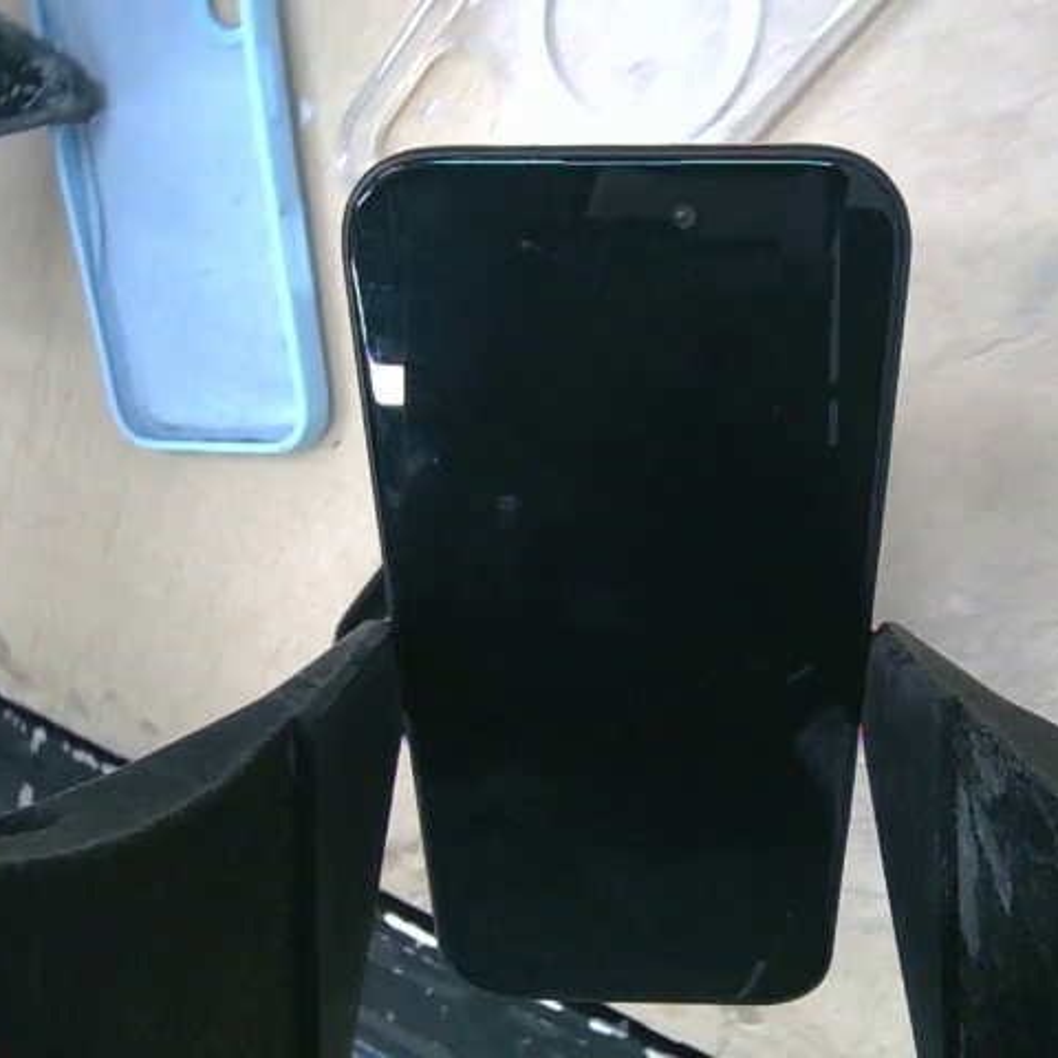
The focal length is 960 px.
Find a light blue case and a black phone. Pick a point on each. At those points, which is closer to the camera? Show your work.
Light blue case: pixel (177, 170), depth ≈ 26.6 cm
Black phone: pixel (624, 307), depth ≈ 12.1 cm
Comparison: 12.1 < 26.6
Closer to the camera: black phone
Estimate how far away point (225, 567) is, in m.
0.301
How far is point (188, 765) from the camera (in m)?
0.090
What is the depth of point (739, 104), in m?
0.206
